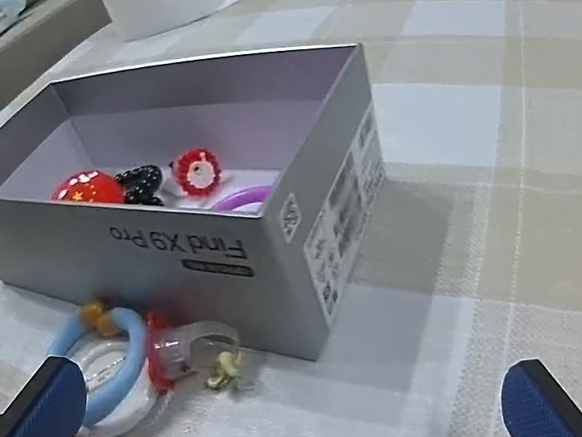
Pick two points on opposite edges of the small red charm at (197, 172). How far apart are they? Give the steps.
True size ≈ 2.3 cm
Opposite edges: (180, 190), (215, 156)
Size in pixels = sqrt((215 - 180)^2 + (190 - 156)^2) = 49 px
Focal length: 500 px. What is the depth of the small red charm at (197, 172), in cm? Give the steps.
Distance from the camera = focal length * true size / size in pixels = 500 * 2.3 / 49 = 23.5 cm
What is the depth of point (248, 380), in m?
0.158
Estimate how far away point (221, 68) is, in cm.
20.7
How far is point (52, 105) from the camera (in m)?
0.251
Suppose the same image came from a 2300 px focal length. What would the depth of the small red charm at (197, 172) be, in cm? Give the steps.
Distance from the camera = focal length * true size / size in pixels = 2300 * 2.3 / 49 = 108.0 cm
